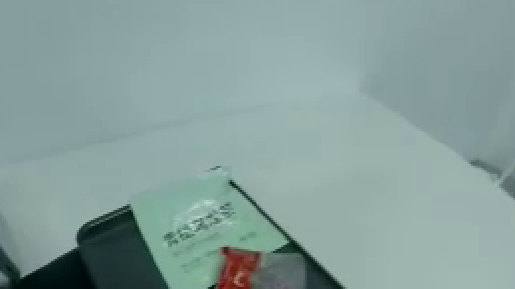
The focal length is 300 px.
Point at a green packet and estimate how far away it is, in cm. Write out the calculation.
Position in the image: (189, 220)
Endpoints: (150, 254), (247, 200)
Apparent size = √((247 − 150)² + (254 − 200)²) = 111 px
True size ≈ 8.6 cm
Distance = focal length × true size / apparent size = 300 × 8.6 / 111 = 23.2 cm
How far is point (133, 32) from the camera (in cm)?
38.6
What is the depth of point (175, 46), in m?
0.420
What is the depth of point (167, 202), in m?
0.234
